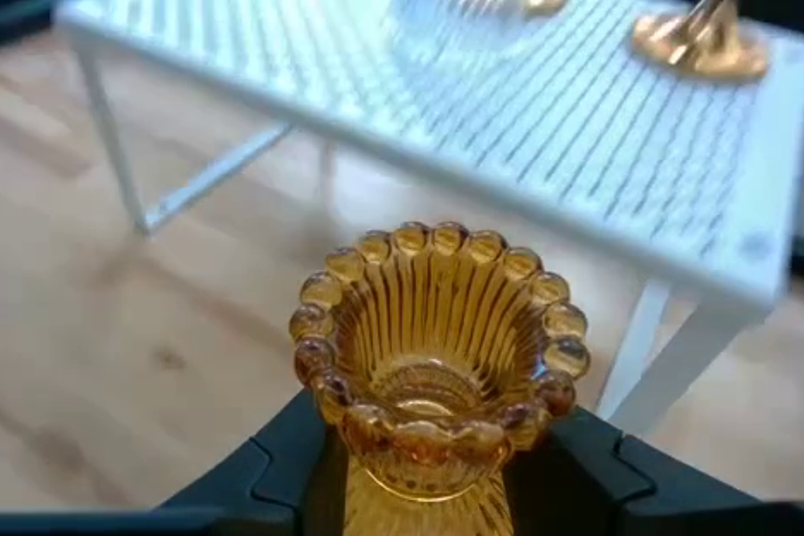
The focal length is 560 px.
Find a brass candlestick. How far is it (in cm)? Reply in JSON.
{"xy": [694, 43], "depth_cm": 26.2}
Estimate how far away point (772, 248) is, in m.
0.180
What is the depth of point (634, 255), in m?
0.181
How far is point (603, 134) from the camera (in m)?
0.219
